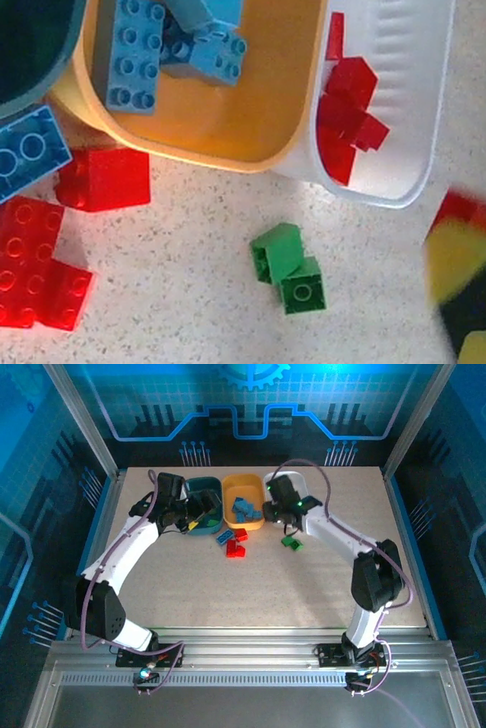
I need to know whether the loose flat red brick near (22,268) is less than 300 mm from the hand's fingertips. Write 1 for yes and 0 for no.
1
